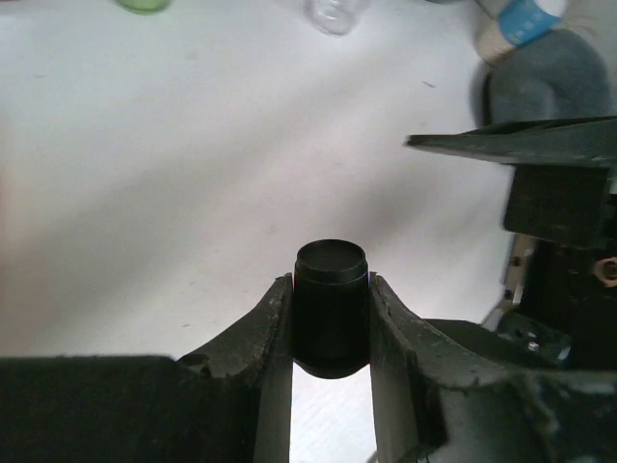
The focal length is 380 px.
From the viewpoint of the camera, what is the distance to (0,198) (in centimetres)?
30.6

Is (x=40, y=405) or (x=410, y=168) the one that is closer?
(x=40, y=405)

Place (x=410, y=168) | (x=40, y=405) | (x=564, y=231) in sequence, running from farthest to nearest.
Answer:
1. (x=410, y=168)
2. (x=564, y=231)
3. (x=40, y=405)

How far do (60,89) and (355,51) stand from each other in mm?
311

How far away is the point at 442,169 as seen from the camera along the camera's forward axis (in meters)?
0.43

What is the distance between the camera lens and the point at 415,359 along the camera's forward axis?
7.1 centimetres

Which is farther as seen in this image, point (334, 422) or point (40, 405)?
point (334, 422)

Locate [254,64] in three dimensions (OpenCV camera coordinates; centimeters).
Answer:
(-5.9, -18.1, 40.2)

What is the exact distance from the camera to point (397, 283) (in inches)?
14.95

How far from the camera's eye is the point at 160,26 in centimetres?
38.5

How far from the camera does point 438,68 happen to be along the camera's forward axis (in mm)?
471

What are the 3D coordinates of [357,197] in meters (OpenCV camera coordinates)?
(0.050, -0.037, 0.393)

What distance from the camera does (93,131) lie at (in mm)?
340

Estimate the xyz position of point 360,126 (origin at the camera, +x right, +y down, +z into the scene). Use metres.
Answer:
(0.057, -0.117, 0.417)

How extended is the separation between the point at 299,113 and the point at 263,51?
81 millimetres

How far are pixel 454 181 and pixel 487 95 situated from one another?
0.13 m

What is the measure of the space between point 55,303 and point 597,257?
0.36 m

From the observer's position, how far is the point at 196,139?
14.29 inches

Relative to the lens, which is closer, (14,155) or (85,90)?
(14,155)

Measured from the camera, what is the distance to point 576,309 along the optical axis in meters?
0.18

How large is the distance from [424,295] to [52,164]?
0.37 m

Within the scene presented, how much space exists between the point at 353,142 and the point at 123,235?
246 millimetres

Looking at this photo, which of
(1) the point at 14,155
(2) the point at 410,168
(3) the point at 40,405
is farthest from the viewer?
(2) the point at 410,168
